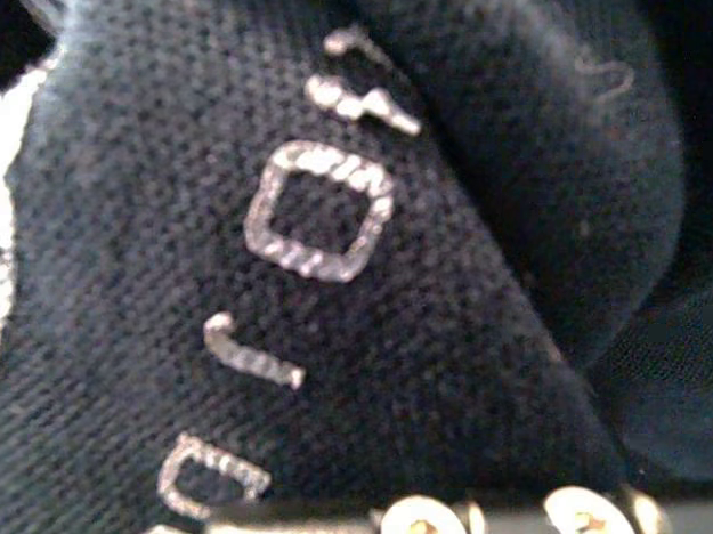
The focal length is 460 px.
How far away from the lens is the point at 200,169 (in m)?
0.062

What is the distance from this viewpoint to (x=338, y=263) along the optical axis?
6.0 centimetres

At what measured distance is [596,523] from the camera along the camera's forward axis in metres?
0.059

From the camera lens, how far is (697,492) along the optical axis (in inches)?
2.50

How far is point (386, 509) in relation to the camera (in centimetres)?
6.0

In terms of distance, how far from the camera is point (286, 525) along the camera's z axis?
2.37 inches

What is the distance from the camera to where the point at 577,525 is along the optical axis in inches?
2.31

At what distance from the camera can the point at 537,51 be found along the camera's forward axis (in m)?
0.060

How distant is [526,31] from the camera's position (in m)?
0.060
